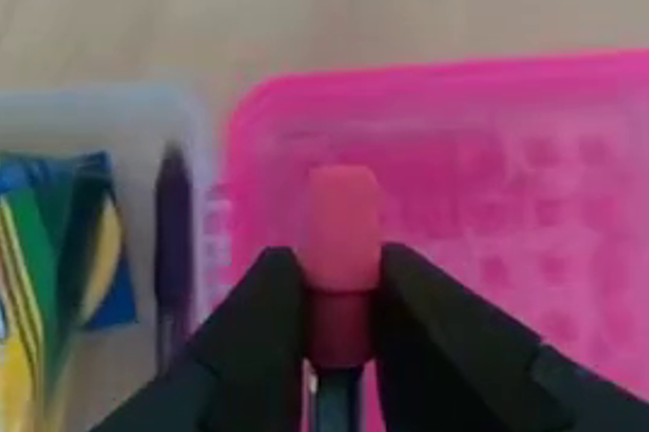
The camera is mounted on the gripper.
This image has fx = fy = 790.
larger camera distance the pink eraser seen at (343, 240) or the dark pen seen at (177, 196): The dark pen.
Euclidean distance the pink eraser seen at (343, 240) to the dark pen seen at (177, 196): 0.12 m.
